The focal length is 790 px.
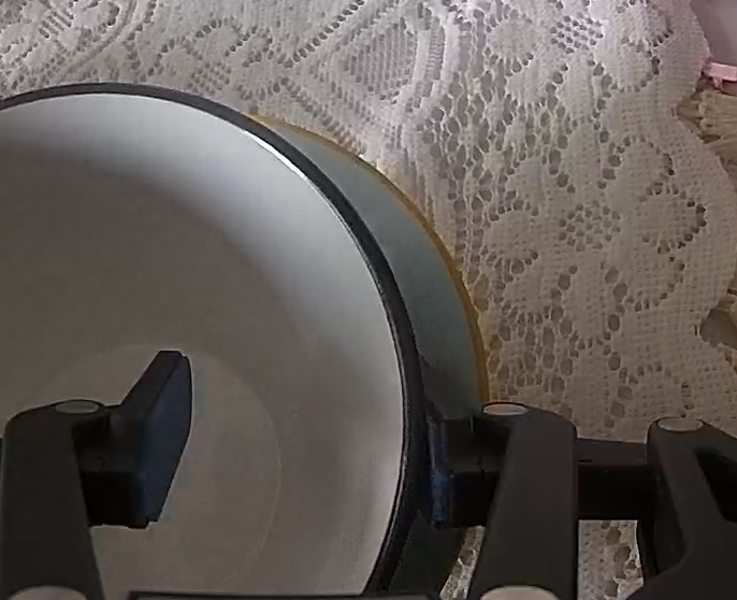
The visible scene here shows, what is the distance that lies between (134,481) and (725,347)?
0.558 ft

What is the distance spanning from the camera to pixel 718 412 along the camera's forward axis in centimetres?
19.7

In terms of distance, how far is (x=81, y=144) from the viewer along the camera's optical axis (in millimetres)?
142

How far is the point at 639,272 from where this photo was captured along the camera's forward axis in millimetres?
221

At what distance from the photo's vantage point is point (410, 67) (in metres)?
0.272

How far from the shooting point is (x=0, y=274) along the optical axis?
152mm

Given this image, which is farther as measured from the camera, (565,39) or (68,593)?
(565,39)

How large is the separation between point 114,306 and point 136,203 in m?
0.022

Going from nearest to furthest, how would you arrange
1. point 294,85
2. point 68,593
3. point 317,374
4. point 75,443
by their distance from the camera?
point 68,593 < point 75,443 < point 317,374 < point 294,85

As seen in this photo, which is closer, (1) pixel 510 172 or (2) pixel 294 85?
(1) pixel 510 172

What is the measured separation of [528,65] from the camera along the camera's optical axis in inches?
10.21

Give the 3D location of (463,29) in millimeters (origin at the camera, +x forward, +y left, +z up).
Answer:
(268, -35, 93)

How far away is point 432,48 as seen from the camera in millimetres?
271

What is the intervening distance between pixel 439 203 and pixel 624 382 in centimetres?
8.0

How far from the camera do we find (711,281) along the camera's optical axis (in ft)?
0.699

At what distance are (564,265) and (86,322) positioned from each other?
0.136m

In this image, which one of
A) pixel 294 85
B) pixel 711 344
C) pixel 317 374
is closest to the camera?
pixel 317 374

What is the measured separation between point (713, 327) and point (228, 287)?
0.140 metres

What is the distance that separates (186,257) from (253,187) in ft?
0.071

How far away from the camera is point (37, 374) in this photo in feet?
0.513

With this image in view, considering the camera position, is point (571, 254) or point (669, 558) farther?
point (571, 254)

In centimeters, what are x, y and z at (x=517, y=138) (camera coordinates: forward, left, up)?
(24.8, -4.8, 5.0)

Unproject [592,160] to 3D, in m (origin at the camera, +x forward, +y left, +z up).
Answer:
(0.239, -0.070, 0.041)
